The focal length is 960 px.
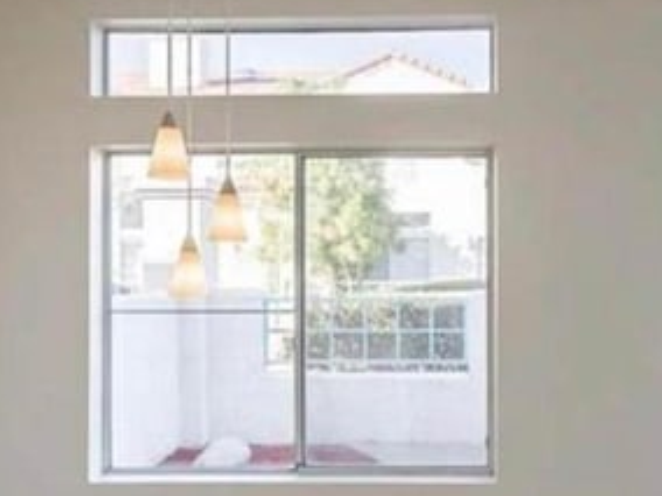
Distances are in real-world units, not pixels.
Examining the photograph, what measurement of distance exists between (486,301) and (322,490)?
1166mm

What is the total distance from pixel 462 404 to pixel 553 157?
49.0 inches

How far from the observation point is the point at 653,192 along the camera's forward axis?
428cm

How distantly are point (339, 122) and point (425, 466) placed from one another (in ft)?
5.50

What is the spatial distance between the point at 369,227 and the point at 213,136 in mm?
843

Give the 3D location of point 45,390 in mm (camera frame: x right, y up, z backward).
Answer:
(-1315, -663, -4613)

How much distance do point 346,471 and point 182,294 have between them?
1946 mm

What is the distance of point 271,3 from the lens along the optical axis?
4.54 m

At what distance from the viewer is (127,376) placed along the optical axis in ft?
15.7

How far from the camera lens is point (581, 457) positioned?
4306mm

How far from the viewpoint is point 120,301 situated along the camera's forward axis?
15.7 feet

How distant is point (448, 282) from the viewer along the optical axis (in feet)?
15.0

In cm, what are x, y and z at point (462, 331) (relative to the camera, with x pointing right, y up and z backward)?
(63, -40, -455)

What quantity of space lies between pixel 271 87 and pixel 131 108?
65cm

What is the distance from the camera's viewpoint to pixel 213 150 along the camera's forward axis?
4601 mm

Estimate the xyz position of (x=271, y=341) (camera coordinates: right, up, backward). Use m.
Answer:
(-0.28, -0.45, -4.66)

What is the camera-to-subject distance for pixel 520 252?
4.35 meters

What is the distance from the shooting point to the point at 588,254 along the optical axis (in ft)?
14.1
